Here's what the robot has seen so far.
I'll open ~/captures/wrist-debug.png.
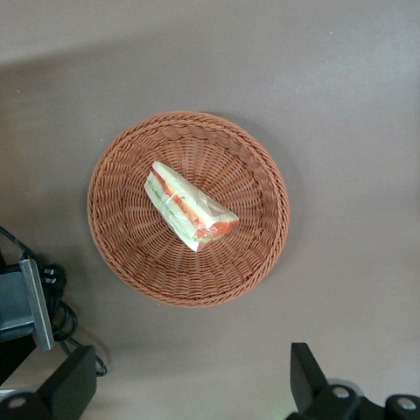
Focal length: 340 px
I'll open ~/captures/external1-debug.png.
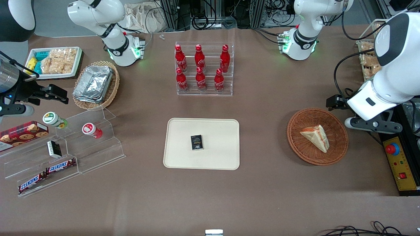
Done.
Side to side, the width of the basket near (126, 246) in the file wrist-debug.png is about 29 cm.
